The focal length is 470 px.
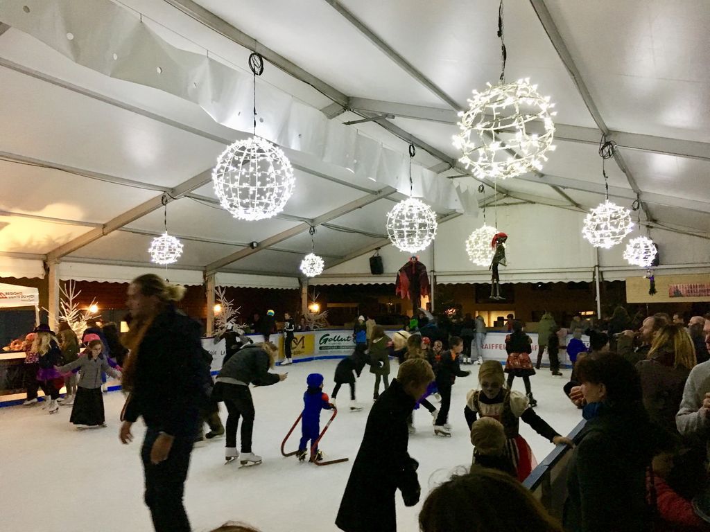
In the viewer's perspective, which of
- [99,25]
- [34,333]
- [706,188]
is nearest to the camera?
[99,25]

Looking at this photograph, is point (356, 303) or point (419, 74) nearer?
point (419, 74)

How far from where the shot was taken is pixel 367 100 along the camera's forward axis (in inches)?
218

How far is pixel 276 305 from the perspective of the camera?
1703cm

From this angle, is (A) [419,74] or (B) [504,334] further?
(B) [504,334]

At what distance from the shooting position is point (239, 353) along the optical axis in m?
3.99

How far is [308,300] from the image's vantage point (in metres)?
17.2

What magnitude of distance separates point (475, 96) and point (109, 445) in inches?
184

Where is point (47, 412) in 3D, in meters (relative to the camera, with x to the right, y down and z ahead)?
(-4.10, 1.95, 6.28)

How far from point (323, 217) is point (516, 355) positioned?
5804 millimetres

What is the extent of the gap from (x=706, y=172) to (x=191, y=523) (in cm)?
568

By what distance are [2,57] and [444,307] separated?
11114 millimetres

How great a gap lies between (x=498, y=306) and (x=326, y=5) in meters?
15.0

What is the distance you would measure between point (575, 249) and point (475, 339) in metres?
3.55

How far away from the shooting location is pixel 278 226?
1070 centimetres

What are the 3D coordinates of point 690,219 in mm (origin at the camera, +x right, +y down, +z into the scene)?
(6499, -892, 9117)

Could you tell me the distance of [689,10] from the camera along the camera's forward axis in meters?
2.07

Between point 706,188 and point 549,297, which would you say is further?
point 549,297

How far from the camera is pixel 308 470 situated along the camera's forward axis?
3.84 meters

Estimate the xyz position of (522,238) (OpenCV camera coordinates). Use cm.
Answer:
(449, -73, 1262)

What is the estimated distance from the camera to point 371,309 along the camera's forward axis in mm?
17672

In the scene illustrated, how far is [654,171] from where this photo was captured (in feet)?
18.1

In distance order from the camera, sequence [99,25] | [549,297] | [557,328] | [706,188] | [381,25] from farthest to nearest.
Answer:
[549,297]
[557,328]
[706,188]
[381,25]
[99,25]
